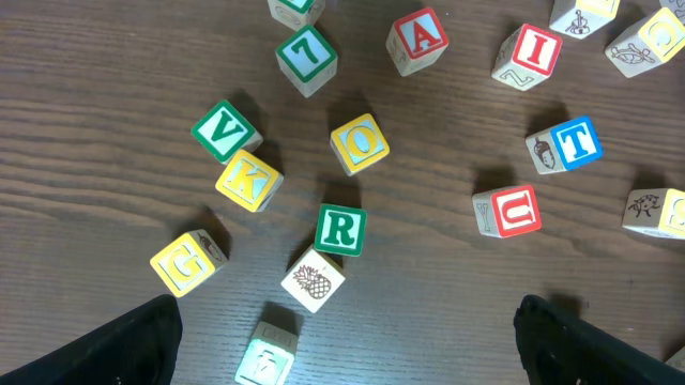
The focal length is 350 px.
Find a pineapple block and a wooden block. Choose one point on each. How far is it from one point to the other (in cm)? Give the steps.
Pineapple block: at (315, 278), depth ≈ 21.8 cm
Wooden block: at (191, 258), depth ≈ 21.4 cm
Gap across the image ≈ 7.8 cm
Depth gap = 21.8 − 21.4 = 0.4 cm
Straight-line distance = √(gap across the image² + depth gap²) = √(7.8² + 0.4²) = 7.8 cm
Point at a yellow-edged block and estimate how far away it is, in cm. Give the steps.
Position in the image: (360, 145)
Edge pixels: (337, 156), (380, 132)
Apparent span = √((380 − 337)² + (156 − 132)²) = 49 px
Real span ≈ 3.2 cm
Distance = focal length × real span ÷ apparent span = 350 × 3.2 ÷ 49 = 22.9 cm
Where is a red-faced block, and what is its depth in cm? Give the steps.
Position in the image: (505, 206)
Edge pixels: (502, 188), (512, 235)
Apparent span = √((512 − 502)² + (235 − 188)²) = 48 px
Real span ≈ 3.2 cm
Distance = focal length × real span ÷ apparent span = 350 × 3.2 ÷ 48 = 23.3 cm
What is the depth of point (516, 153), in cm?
26.1
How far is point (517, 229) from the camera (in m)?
0.228
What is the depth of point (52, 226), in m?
0.239
